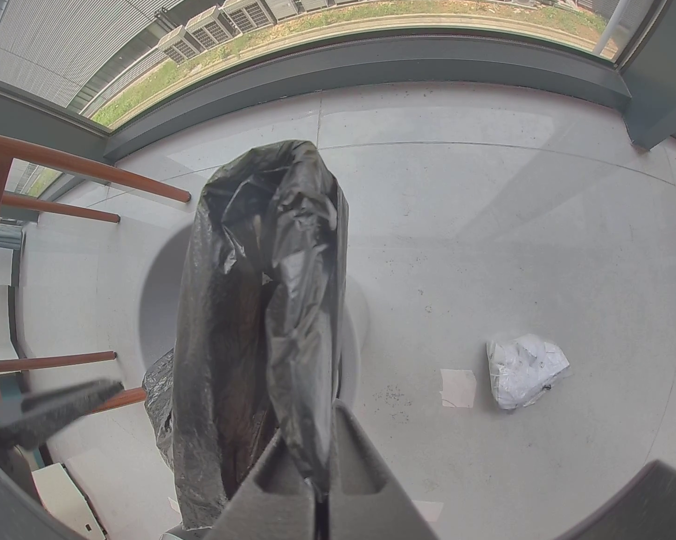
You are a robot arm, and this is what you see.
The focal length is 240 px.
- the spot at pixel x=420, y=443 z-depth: 0.338 m.
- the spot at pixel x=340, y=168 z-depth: 0.404 m.
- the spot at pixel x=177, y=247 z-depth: 0.198 m.
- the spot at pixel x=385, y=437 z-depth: 0.353 m.
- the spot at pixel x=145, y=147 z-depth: 0.561 m.
